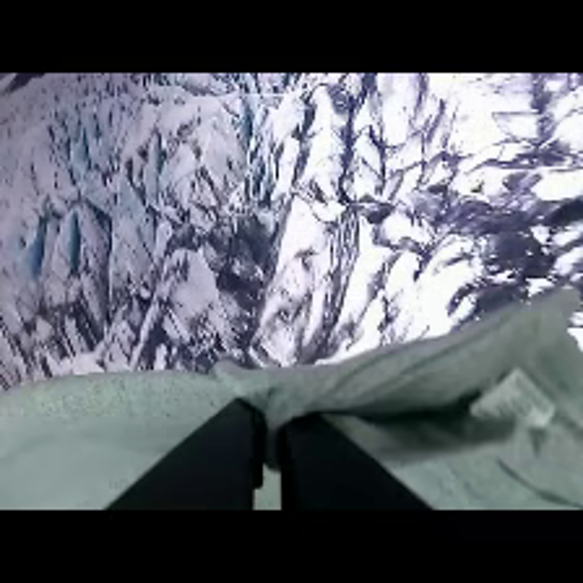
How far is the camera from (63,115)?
20.21 inches

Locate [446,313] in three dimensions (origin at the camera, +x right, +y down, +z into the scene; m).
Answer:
(0.112, -0.006, 0.348)

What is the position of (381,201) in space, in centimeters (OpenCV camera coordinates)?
(7.9, -7.5, 36.9)

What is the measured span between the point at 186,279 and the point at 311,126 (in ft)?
0.47

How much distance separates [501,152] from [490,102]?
29 mm

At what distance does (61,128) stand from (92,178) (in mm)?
59

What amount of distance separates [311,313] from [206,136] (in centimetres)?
15.4

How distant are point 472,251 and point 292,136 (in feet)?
0.47

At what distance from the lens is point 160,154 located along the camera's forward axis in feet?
1.51

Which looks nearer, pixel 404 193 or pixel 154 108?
pixel 404 193

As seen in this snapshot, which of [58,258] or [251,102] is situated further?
[58,258]

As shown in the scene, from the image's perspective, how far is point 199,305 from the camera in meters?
0.45

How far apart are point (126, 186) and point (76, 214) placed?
0.200 ft

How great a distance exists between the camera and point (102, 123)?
0.49m

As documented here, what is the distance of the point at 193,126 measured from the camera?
44.1 centimetres

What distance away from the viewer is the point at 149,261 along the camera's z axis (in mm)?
472

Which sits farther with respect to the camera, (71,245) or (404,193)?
(71,245)

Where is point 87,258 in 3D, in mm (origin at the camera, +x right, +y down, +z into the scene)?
(-142, -55, 508)

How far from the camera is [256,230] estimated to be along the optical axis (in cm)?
41.7

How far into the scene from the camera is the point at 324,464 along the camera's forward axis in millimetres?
136

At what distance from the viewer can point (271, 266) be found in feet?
1.35
